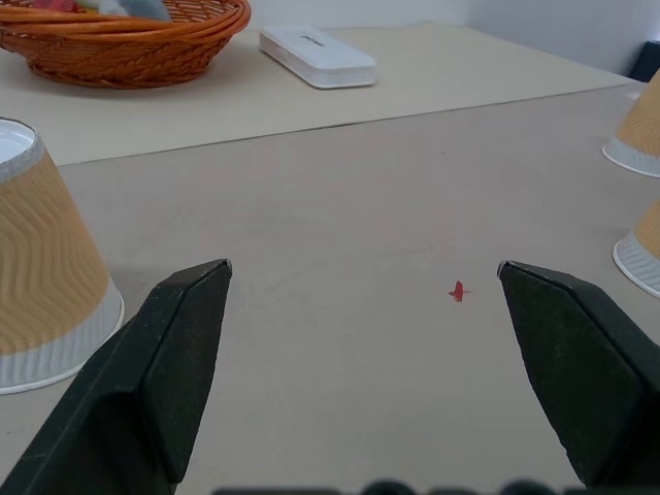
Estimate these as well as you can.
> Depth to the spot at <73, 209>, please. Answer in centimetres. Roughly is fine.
17 centimeters
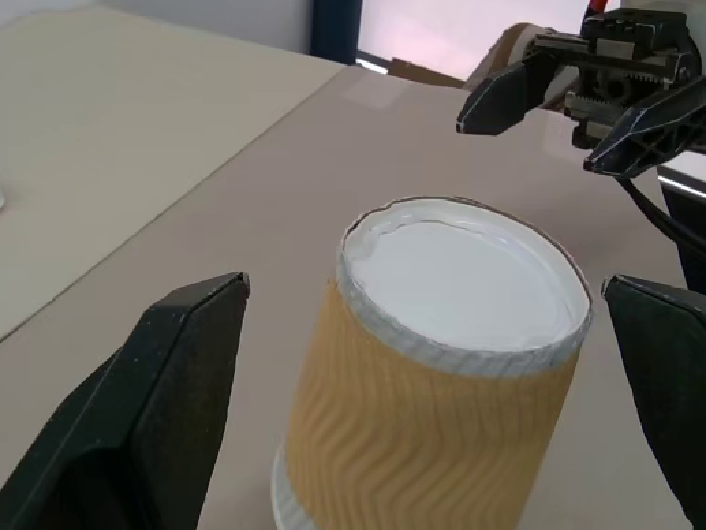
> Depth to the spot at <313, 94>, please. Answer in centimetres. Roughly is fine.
61 centimeters
